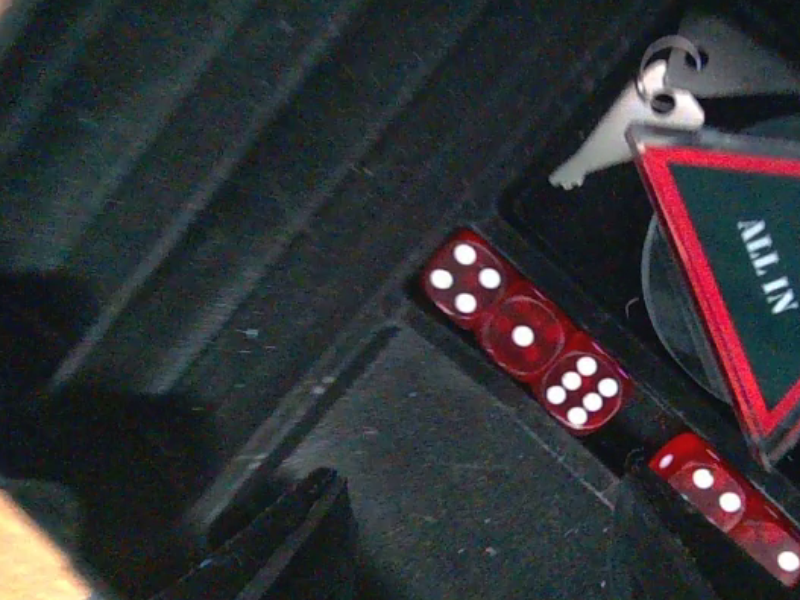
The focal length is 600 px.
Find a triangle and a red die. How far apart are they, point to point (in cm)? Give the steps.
Triangle: at (799, 251), depth ≈ 11.2 cm
Red die: at (468, 280), depth ≈ 12.3 cm
Difference across the image ≈ 6.3 cm
Depth difference = 12.3 − 11.2 = 1.1 cm
Straight-line distance = √(difference across the image² + depth difference²) = √(6.3² + 1.1²) = 6.4 cm
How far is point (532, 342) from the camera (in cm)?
12.3
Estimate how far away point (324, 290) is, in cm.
13.9
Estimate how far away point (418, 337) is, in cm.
14.0
